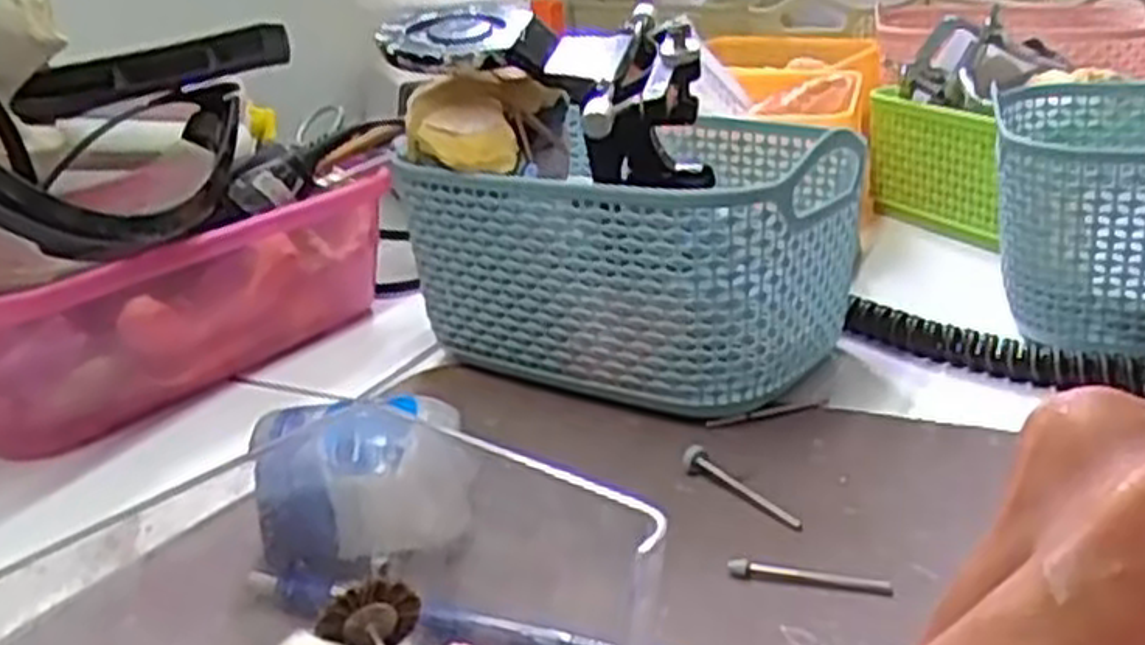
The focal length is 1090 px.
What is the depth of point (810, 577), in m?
0.285
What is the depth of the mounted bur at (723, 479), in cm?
32.9
